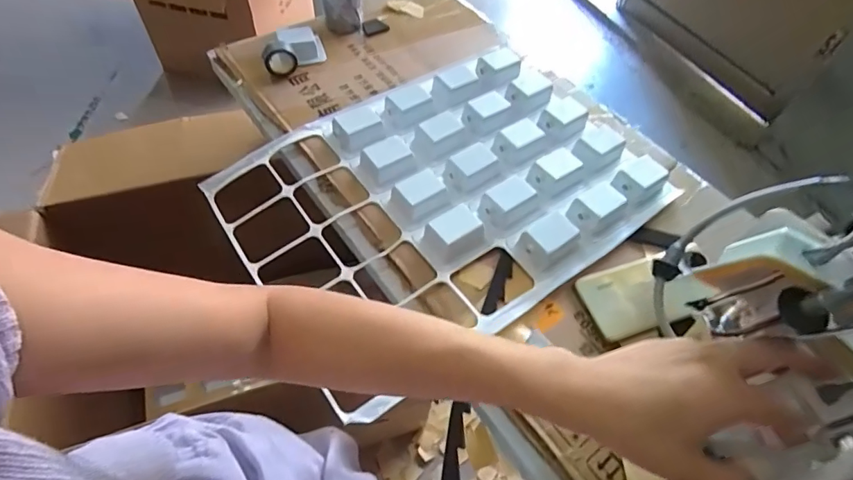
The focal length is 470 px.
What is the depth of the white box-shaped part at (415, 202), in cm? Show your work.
Edges: (392, 213), (442, 178)
Physical span ≈ 7.2 cm
Span in pixels = √((442 − 392)² + (213 − 178)²) = 61 px
Distance from the camera = focal length × physical span / span in pixels = 470 × 7.2 / 61 = 55.5 cm
